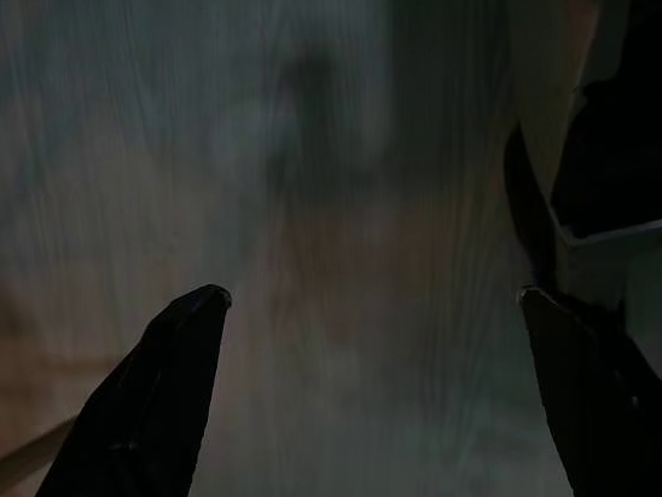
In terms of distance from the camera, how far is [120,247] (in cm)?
48.5

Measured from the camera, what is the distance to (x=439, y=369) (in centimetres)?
43.7

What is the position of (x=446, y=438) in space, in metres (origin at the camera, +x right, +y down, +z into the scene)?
(0.107, 0.175, 0.452)

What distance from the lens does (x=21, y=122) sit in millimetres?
475

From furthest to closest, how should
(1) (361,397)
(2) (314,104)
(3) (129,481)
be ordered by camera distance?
(1) (361,397) > (2) (314,104) > (3) (129,481)

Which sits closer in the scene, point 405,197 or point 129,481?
point 129,481

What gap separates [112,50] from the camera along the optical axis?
0.433 metres

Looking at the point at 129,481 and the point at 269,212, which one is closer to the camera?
the point at 129,481

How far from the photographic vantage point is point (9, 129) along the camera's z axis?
0.480 m

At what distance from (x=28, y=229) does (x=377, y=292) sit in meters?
0.362

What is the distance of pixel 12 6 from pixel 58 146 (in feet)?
0.408

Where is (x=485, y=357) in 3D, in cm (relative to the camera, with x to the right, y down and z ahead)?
(13.4, 9.5, 42.6)

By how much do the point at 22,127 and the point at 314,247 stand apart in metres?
0.307

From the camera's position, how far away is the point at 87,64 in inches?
17.44

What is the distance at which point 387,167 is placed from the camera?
0.404 metres

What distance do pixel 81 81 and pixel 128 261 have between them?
6.73 inches

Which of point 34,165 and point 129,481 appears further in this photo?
point 34,165

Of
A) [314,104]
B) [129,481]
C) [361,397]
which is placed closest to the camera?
[129,481]

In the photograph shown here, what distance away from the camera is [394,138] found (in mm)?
397

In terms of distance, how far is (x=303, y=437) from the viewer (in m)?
0.486

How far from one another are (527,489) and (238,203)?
0.371 metres

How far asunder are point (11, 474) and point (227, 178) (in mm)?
282

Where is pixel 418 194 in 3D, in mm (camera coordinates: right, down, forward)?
(72, -45, 404)
